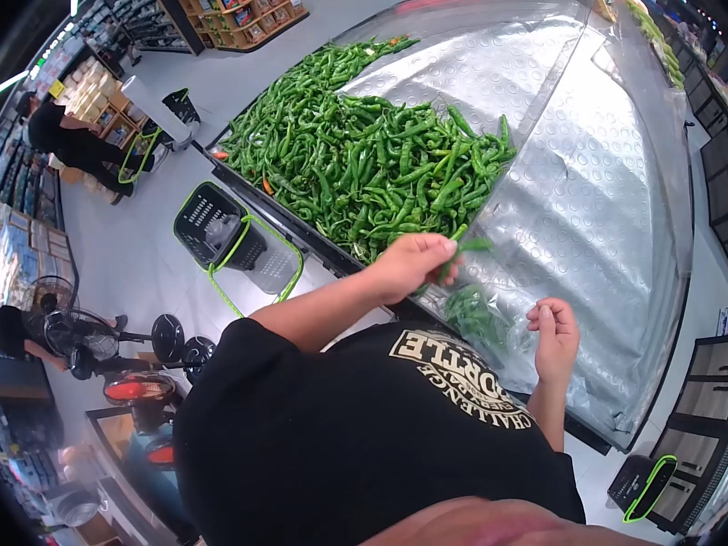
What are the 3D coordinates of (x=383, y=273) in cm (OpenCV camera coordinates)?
(2.4, 0.0, 34.9)

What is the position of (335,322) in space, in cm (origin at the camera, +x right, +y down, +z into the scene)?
(-3.6, 6.2, 35.3)

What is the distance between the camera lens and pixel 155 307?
167.1 centimetres

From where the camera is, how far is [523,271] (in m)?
0.51

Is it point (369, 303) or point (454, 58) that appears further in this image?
point (454, 58)

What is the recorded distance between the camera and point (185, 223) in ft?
4.51

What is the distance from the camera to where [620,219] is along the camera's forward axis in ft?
1.29

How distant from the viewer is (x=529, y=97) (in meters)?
0.41

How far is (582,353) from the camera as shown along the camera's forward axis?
0.47 m

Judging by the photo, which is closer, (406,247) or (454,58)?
(406,247)

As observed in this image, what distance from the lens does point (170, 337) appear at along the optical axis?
157.9 cm

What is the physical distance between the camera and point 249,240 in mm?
1401

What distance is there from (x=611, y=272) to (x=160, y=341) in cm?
235.6

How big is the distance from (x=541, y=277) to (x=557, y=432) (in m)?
0.31

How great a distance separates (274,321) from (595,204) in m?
0.63

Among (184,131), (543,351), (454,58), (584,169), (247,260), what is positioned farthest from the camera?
(247,260)

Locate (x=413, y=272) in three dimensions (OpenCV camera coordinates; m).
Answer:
(0.060, -0.001, 0.339)

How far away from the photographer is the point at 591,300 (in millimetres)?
451

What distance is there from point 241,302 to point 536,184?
1.61 meters

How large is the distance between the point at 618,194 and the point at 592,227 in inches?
4.05

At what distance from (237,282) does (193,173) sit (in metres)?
1.08

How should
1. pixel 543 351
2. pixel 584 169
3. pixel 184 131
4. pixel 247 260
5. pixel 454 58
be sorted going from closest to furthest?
pixel 543 351 → pixel 584 169 → pixel 454 58 → pixel 184 131 → pixel 247 260

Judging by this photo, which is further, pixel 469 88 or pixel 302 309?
pixel 469 88
